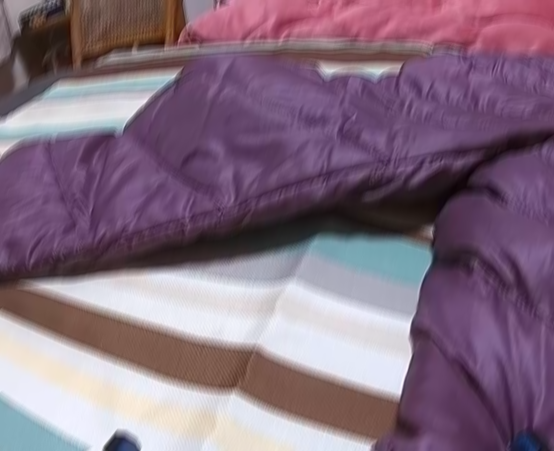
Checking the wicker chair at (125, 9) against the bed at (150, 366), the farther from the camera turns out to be the wicker chair.
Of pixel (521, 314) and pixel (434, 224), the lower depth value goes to pixel (521, 314).
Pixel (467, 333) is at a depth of 10.7 centimeters.
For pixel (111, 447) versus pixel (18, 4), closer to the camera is pixel (111, 447).
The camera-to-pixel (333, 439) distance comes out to 10.8 centimeters.
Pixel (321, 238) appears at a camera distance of 17.3 centimeters.
